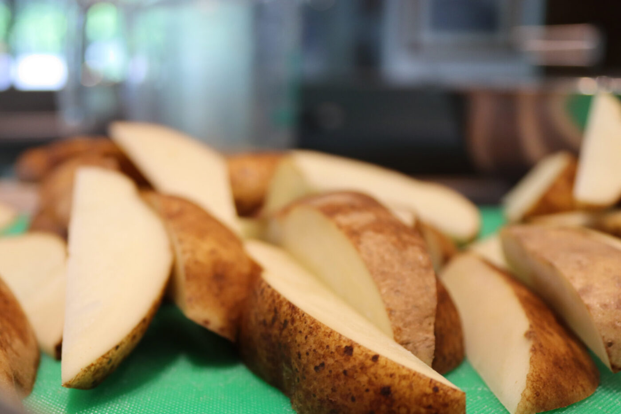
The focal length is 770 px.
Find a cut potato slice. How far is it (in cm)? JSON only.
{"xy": [110, 275], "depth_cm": 30.5}
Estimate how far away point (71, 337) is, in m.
0.285
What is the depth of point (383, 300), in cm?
29.0
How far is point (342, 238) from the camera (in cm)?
31.3
